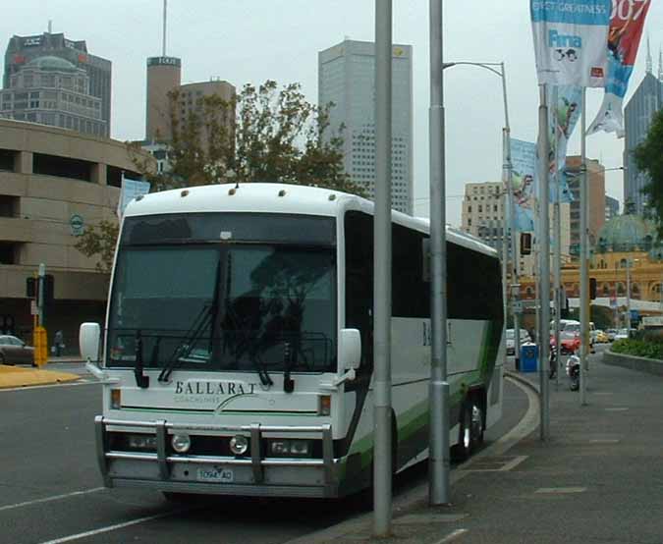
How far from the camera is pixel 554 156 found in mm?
27781

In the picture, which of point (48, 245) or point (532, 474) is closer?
point (532, 474)

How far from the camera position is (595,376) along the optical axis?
37.9m

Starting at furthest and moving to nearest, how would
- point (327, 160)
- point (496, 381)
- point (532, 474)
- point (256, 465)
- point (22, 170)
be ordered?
point (22, 170) → point (327, 160) → point (496, 381) → point (532, 474) → point (256, 465)

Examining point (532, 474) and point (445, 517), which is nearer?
point (445, 517)

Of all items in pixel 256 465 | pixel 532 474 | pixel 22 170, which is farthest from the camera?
pixel 22 170

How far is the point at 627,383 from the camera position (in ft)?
110

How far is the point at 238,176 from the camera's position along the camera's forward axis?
4934 cm

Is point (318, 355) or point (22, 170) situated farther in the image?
point (22, 170)

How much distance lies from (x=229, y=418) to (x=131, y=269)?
1.94 metres

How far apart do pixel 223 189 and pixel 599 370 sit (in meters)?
33.0

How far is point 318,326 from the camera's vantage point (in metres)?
10.8

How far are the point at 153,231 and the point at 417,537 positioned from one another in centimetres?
411

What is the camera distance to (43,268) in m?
41.3

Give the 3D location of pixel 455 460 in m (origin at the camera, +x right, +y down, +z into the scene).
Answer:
(1.75, 2.66, 16.08)

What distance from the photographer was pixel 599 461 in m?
14.9

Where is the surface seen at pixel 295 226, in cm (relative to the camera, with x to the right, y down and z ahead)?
(-36, -45, 1119)

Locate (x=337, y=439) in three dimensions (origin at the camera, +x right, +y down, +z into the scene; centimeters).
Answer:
(5, 155, 1052)

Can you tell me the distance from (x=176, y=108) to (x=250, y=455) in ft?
140

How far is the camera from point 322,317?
10.9 meters

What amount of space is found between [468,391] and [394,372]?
13.7 feet

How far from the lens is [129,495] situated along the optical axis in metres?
13.1

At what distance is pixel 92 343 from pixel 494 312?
864 centimetres
